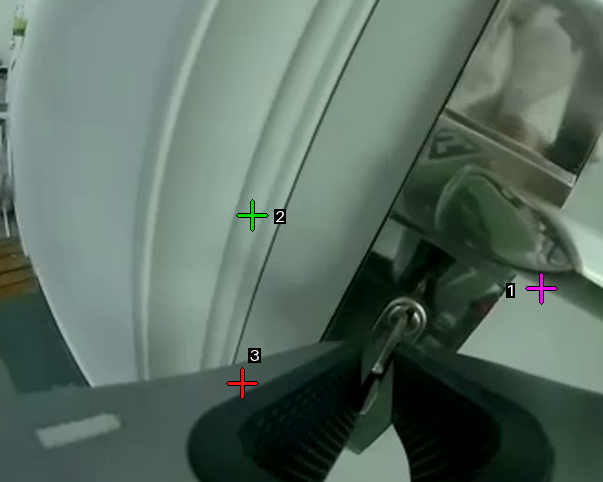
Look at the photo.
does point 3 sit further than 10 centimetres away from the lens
No.

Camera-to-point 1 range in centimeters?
Roughly 10 centimetres from the viewpoint.

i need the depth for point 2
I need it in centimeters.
That's 18 centimetres.

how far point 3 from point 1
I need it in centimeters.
approx 13 centimetres

